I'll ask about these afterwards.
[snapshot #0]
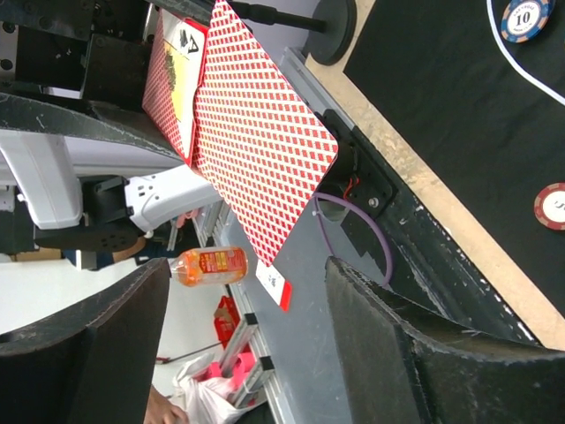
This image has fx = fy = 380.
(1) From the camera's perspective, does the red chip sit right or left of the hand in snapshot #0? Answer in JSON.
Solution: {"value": "right"}
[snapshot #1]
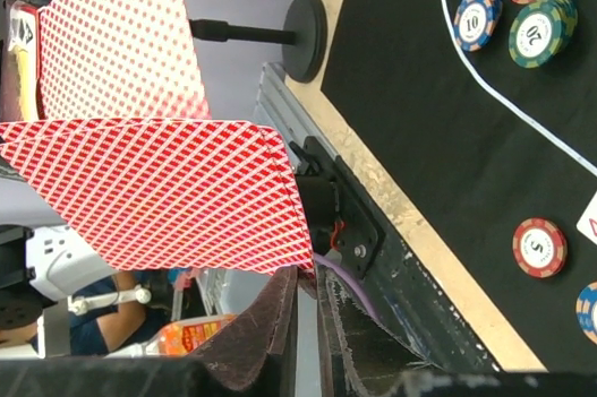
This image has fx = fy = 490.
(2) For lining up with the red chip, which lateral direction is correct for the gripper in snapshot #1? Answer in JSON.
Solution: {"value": "right"}
